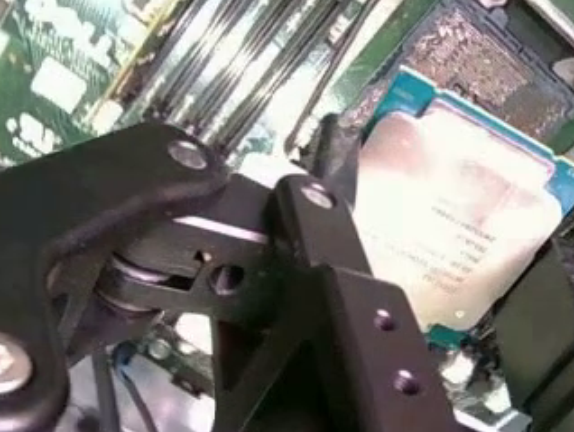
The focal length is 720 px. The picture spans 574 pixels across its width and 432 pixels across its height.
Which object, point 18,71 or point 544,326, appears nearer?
point 544,326

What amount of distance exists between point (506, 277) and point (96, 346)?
0.279ft

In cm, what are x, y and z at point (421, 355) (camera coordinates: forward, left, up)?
(8.1, -1.5, -1.6)

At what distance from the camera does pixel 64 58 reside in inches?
8.75

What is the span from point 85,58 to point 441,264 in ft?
0.426

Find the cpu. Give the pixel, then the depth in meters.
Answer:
(475, 206), 0.138 meters

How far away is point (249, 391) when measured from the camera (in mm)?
97

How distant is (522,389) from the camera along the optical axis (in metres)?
0.127

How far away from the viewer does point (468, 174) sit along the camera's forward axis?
0.444 feet

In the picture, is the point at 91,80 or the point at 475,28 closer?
the point at 475,28

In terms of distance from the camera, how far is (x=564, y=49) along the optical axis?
19.5 centimetres

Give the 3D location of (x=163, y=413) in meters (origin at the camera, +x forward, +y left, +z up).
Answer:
(0.307, 0.052, -0.083)

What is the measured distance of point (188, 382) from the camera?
0.274 meters

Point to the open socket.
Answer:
(506, 62)

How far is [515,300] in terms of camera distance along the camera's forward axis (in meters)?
0.145

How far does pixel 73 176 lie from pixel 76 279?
0.013 m

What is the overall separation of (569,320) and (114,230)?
0.262 ft

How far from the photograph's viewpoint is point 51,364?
6.6 cm

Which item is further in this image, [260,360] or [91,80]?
[91,80]
